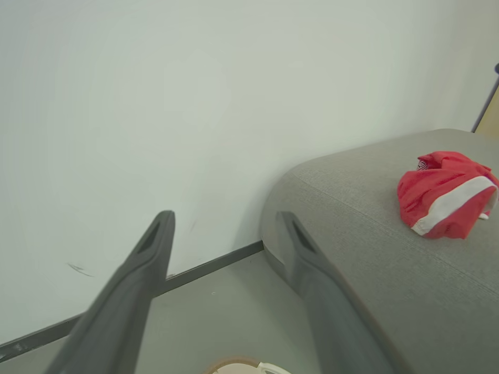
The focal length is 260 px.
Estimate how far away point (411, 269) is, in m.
0.40
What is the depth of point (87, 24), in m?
0.34
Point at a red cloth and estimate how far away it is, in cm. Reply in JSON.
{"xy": [452, 191], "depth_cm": 37.7}
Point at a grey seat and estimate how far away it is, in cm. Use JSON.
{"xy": [464, 297], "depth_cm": 35.2}
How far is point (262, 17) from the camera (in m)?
0.47
